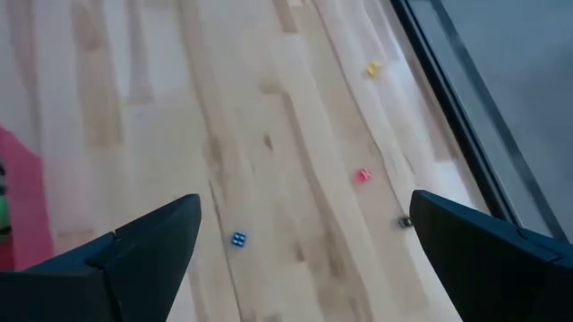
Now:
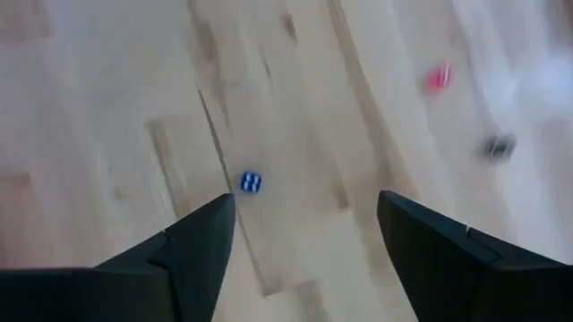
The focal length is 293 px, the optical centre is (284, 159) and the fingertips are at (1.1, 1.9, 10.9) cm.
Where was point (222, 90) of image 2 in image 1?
[222, 180]
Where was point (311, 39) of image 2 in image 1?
[281, 149]
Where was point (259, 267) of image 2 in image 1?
[240, 304]
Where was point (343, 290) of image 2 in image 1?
out of view
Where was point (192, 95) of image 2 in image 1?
[203, 183]
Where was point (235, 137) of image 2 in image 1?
[229, 210]
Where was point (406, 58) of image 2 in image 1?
[341, 162]
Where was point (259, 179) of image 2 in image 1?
[244, 237]
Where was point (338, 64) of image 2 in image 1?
[298, 165]
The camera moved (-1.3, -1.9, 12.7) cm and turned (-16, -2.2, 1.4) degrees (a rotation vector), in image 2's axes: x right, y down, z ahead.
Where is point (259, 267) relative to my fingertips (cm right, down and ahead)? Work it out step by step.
In image 1: (240, 304)
Lens distortion: small
Corrected for the turn = (240, 304) rotated by (16, 2.2, -1.4) degrees = (257, 213)
Parallax in y = 213 - 267 = -54 px
Pixels from centre = 213 - 159 = 54 px
Depth = (focal length * move down - pixels from centre * move ahead) / parallax = (293 * (-1.9) - 54 * 12.7) / (-54) = (-556.7 - 685.8) / (-54) = -1242.5 / (-54) = 23.0 cm
Right of the camera = (x - centre x) * depth / focal length = (259 - 284) * 23.0 / 293 = -2.0 cm
Down from the camera = (y - centre y) * depth / focal length = (267 - 159) * 23.0 / 293 = 8.5 cm
From the fingertips = (right, down, depth) - fingertips = (-2.0, 8.5, 23.0) - (1.1, 1.9, 10.9) = (-3.1, 6.6, 12.1) cm
Is that point where the fingertips would close? no
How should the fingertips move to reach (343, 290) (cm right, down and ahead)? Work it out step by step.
In image 1: out of view, so can't triangulate
Depth by eye ~ 23.1 cm
Right of the camera = (x - centre x) * depth / focal length = (343 - 284) * 23.1 / 293 = 4.7 cm
Down from the camera = (y - centre y) * depth / focal length = (290 - 159) * 23.1 / 293 = 10.3 cm
From the fingertips = (right, down, depth) - fingertips = (4.7, 10.3, 23.1) - (1.1, 1.9, 10.9) = (3.6, 8.4, 12.2) cm
Is that point where the fingertips would close? no
